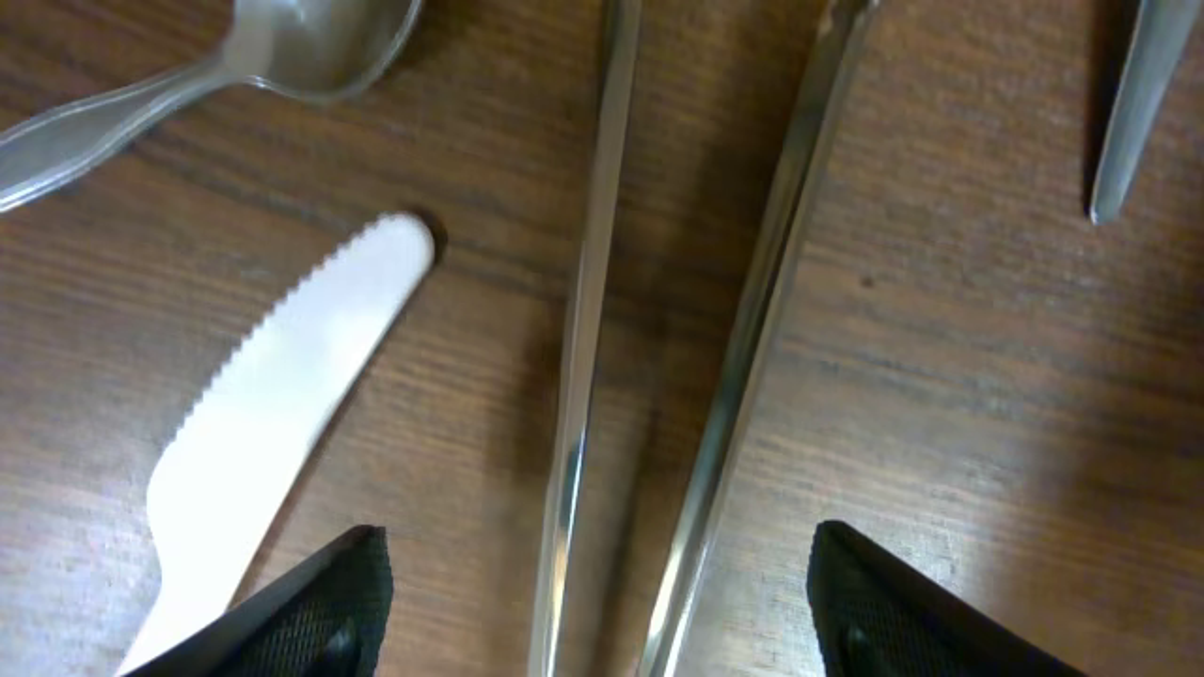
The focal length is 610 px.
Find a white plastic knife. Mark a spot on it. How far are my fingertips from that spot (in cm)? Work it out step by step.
Where the fingertips would meet: pixel (598, 556), depth ≈ 9.5 cm
White plastic knife: pixel (232, 461), depth ≈ 11.1 cm
Forward = object depth − fingertip depth = 11.1 − 9.5 = 1.6 cm
Right of the fingertips ≈ -6.7 cm
Down from the fingertips ≈ -1.1 cm
Total distance = √(forward² + right² + down²) = √(1.6² + (-6.7)² + (-1.1)²) = 7.0 cm
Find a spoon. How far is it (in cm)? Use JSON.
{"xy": [311, 49], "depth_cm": 9.8}
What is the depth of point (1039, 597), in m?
0.123
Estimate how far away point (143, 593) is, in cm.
11.8
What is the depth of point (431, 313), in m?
0.108
